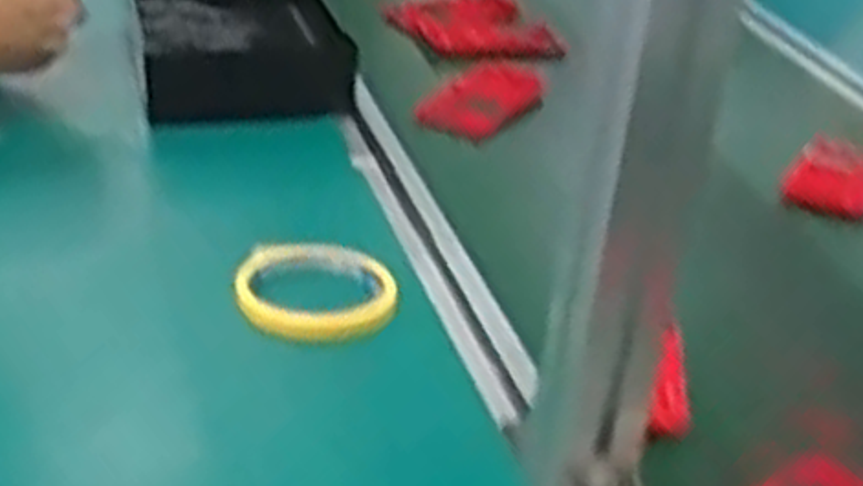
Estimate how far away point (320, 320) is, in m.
0.783
